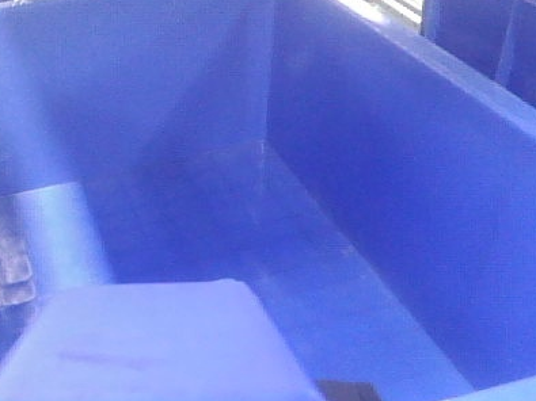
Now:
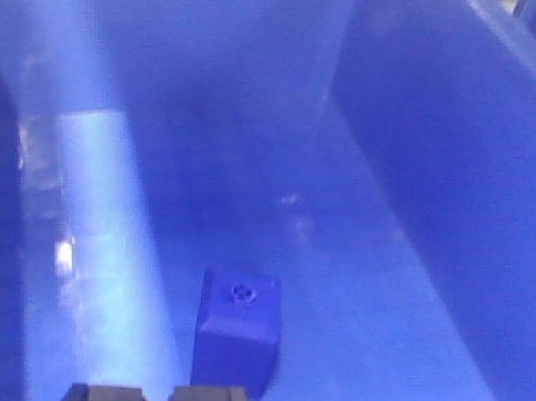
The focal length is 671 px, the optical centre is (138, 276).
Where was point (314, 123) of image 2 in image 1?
[255, 169]
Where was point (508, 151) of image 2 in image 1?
[422, 141]
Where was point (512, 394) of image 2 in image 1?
[479, 369]
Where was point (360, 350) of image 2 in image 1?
[328, 355]
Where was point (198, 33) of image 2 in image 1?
[135, 100]
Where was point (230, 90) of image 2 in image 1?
[173, 150]
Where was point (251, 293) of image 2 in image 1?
hidden
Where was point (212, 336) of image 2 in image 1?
hidden
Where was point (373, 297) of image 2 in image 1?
[334, 306]
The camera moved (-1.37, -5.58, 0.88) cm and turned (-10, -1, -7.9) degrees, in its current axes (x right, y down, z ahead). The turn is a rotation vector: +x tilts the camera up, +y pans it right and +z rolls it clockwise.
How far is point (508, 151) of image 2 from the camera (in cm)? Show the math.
In image 1: (422, 141)
Lens distortion: small
Corrected for the turn = (422, 141) rotated by (10, 1, 7.9) degrees = (475, 57)
Shift in y = 57 - 151 = -94 px
Pixels from centre = 57 - 276 = -219 px
Depth = (focal length * move down - pixels from centre * move ahead) / shift = (671 * (-5.58) - (-219) * 0.88) / (-94) = (-3744.18 - (-192.72)) / (-94) = -3551.46 / (-94) = 37.8 cm
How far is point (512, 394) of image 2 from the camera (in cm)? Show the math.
In image 1: (479, 369)
Lens distortion: small
Corrected for the turn = (479, 369) rotated by (10, 1, 7.9) degrees = (481, 298)
Shift in y = 298 - 394 = -96 px
Pixels from centre = 298 - 276 = 22 px
Depth = (focal length * move down - pixels from centre * move ahead) / shift = (671 * (-5.58) - 22 * 0.88) / (-96) = (-3744.18 - 19.36) / (-96) = -3763.54 / (-96) = 39.2 cm
